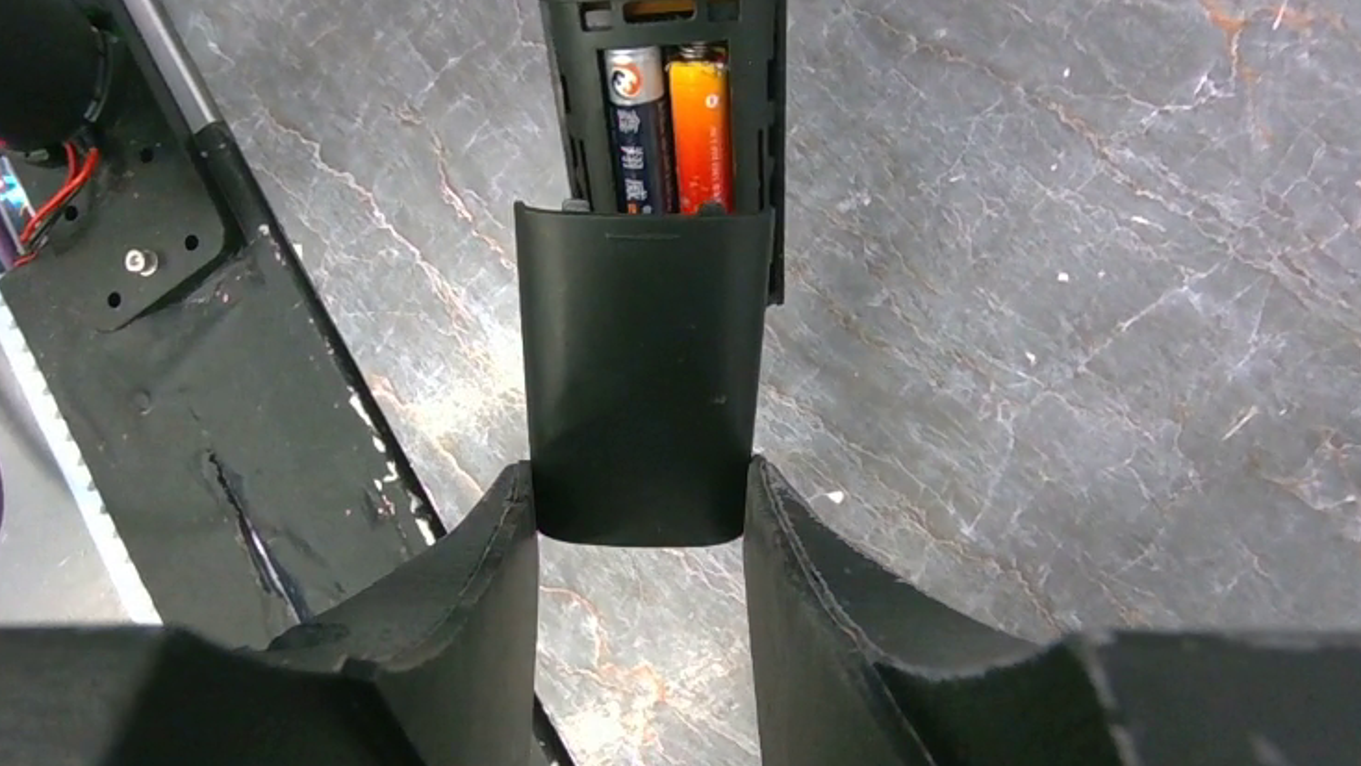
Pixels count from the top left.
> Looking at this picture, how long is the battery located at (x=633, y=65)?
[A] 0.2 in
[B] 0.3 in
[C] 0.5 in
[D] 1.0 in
D
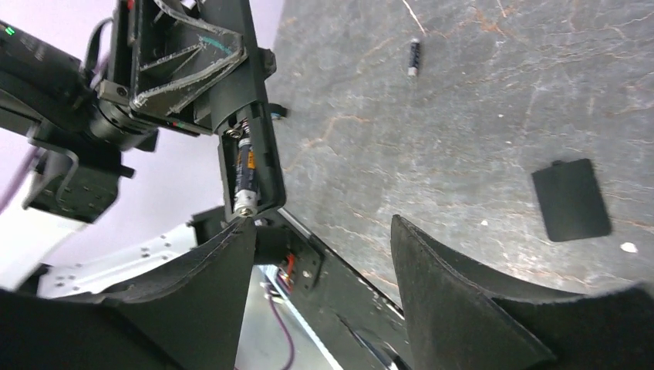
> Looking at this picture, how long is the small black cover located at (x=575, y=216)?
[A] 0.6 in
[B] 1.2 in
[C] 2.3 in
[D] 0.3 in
C
